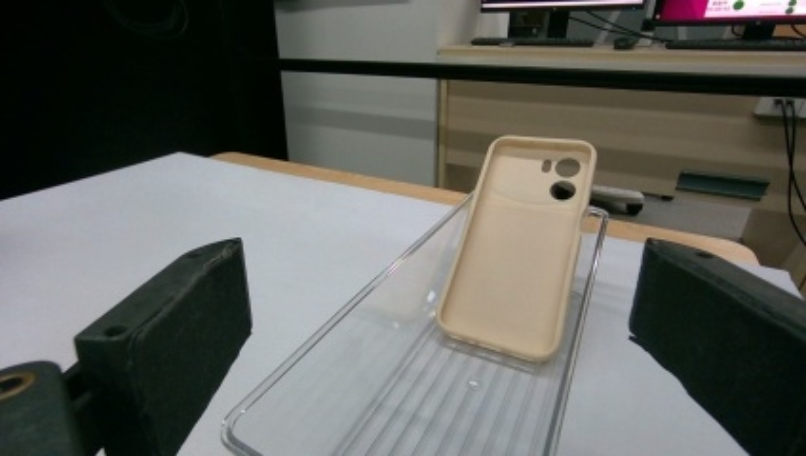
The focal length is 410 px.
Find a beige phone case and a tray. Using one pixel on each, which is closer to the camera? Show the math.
Beige phone case: pixel (504, 299), depth ≈ 27.3 cm
Tray: pixel (384, 388), depth ≈ 23.6 cm
Compare the depths: 23.6 < 27.3
Answer: tray
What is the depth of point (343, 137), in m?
1.808
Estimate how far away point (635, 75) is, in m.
0.945
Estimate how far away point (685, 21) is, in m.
1.404
